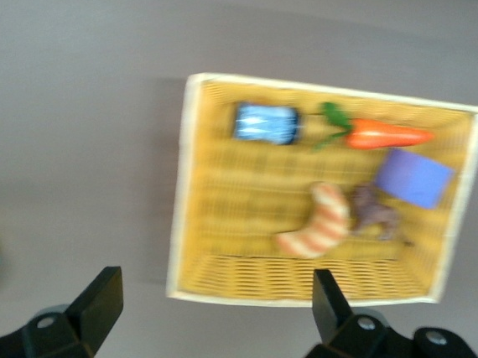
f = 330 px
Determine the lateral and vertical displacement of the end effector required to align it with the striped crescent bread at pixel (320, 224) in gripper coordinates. 12.3 cm to the right; 6.7 cm down
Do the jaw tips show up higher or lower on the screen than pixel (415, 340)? higher
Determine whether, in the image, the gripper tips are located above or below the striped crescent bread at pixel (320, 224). below
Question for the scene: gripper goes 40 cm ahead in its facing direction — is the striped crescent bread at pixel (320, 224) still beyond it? no
